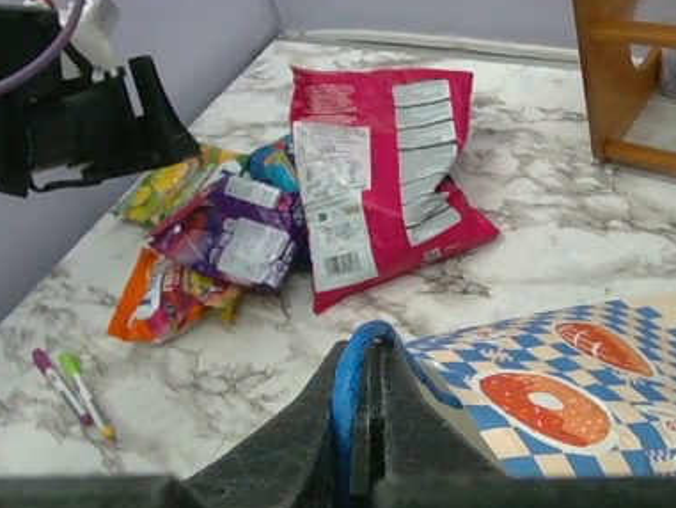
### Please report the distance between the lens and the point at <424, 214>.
Around 64.2 centimeters.

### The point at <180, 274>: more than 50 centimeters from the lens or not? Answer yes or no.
yes

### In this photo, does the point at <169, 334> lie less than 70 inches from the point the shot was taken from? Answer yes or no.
yes

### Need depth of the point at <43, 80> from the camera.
The point at <43, 80> sits about 52.7 centimeters away.

